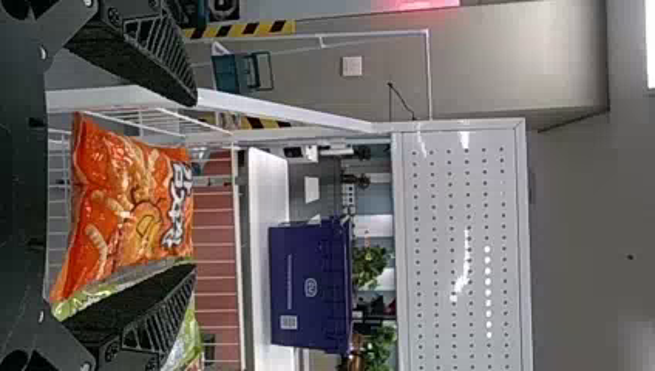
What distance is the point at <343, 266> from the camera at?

134.7 cm

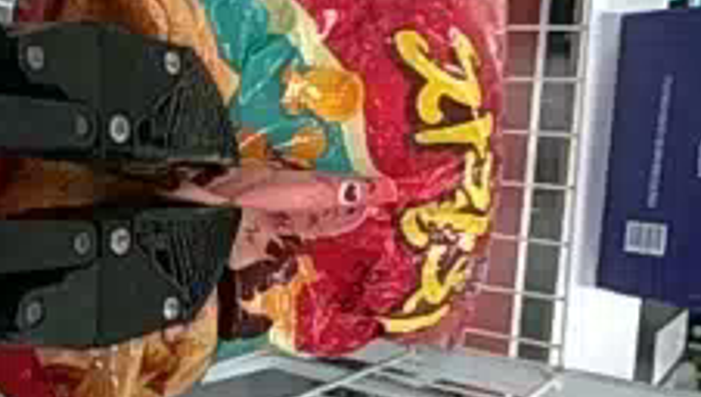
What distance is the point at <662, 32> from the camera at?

107.6 cm

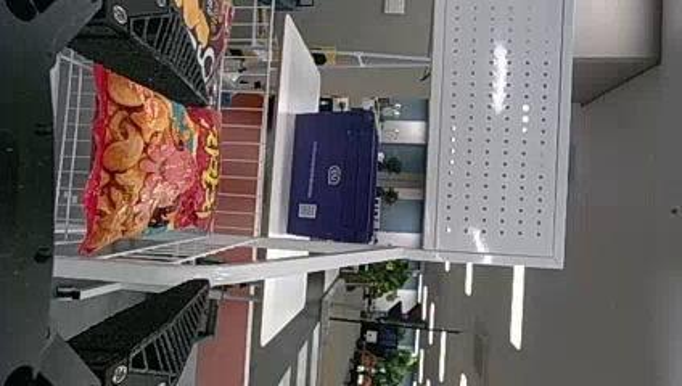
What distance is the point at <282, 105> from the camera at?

128.6 cm

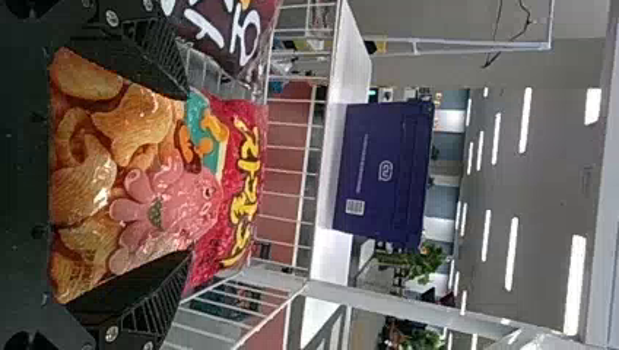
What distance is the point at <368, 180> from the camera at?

116.7 cm

